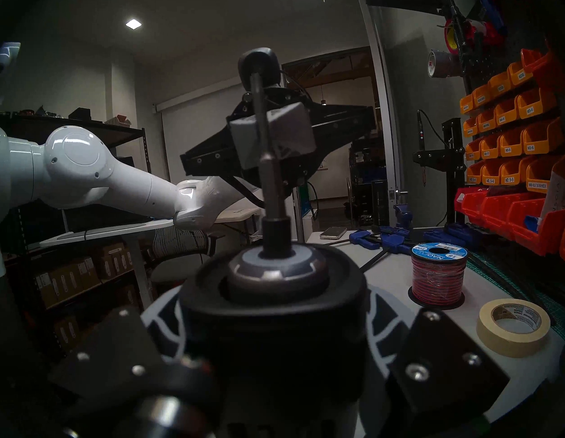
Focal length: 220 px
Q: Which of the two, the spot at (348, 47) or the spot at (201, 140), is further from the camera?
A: The spot at (201, 140)
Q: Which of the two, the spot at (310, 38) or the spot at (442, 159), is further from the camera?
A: The spot at (310, 38)
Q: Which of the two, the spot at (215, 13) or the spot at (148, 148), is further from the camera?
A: The spot at (148, 148)
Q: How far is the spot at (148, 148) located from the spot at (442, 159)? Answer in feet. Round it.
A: 10 ft
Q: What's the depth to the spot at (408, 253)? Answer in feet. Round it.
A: 2 ft
